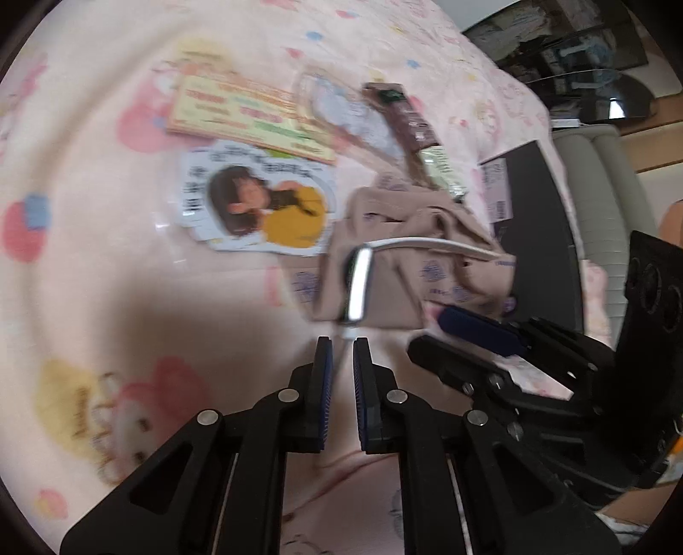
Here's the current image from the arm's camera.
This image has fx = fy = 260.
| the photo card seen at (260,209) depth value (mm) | 120 |
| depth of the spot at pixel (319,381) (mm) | 84 |
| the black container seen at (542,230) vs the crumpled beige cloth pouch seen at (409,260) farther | black container |
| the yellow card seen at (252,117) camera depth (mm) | 120 |
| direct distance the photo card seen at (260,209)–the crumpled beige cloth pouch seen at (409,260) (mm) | 96 |
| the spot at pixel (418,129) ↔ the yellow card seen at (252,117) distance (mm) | 137 |
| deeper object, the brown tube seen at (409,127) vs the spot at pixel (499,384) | brown tube seen at (409,127) |
